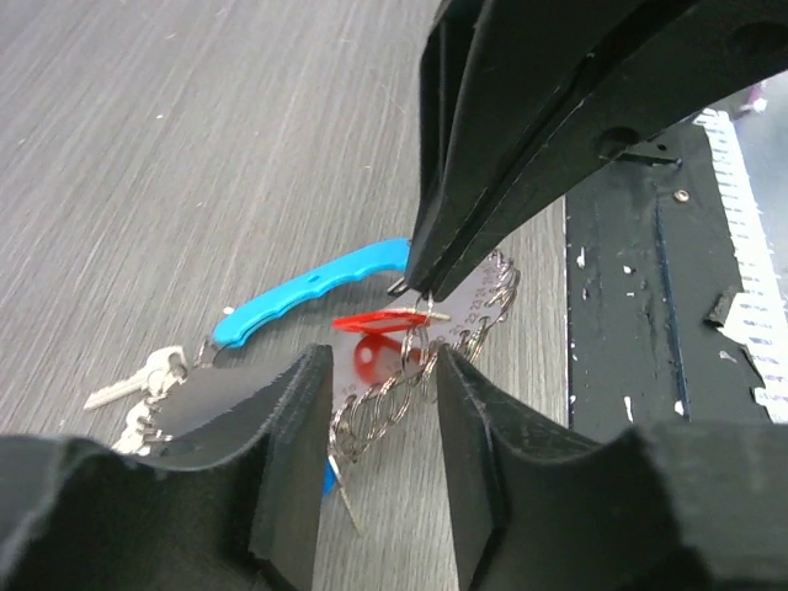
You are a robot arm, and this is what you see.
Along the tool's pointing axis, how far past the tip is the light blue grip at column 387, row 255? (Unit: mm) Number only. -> 105
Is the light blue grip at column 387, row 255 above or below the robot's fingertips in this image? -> above
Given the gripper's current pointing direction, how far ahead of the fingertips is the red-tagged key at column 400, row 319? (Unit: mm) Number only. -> 21
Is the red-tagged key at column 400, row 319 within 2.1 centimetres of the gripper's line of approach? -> yep
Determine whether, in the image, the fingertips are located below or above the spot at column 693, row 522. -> above
